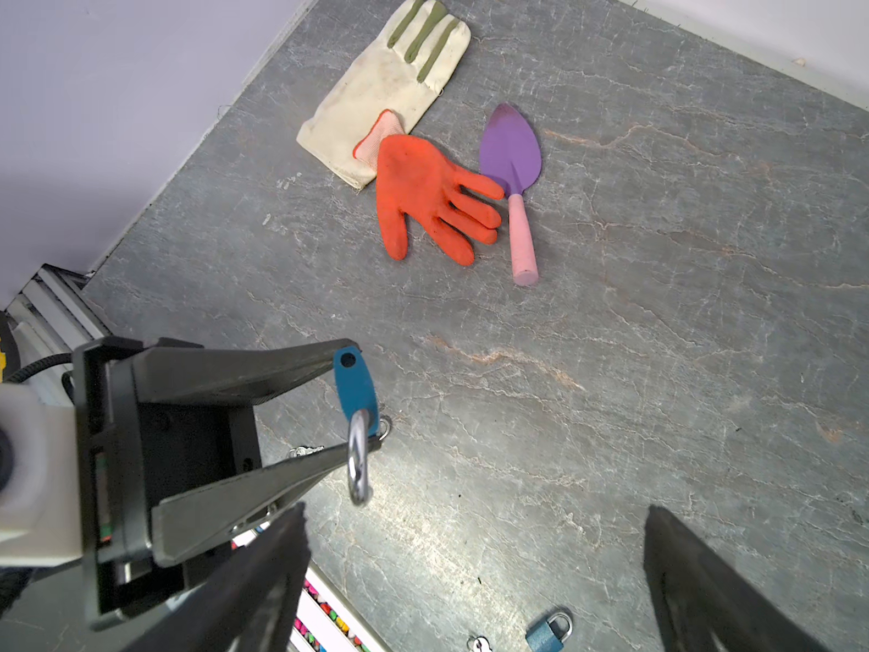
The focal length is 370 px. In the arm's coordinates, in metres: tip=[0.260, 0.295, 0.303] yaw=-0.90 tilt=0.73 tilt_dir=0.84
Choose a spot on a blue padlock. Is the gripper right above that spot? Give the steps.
Blue padlock: pixel (543, 640)
Where the gripper would land: (513, 446)
Error right in the image ≈ 0.021 m
Error up in the image ≈ -0.152 m
Image right, in the arm's axes = (cos(yaw), sin(yaw)) = (cos(-0.90), sin(-0.90)) = (0.622, -0.783)
Image up, in the arm's axes = (-sin(yaw), cos(yaw)) = (0.783, 0.622)
Move = error right × image right + error up × image up = 0.021 × (0.622, -0.783) + (-0.152) × (0.783, 0.622) = (-0.106, -0.111) m
New position = tip + move = (0.260, 0.295) + (-0.106, -0.111) = (0.154, 0.184) m
Length of the move = √((-0.106)² + (-0.111)²) = 0.153 m
Lined up (within 0.02 m)? 0.153 ≥ 0.02, so no
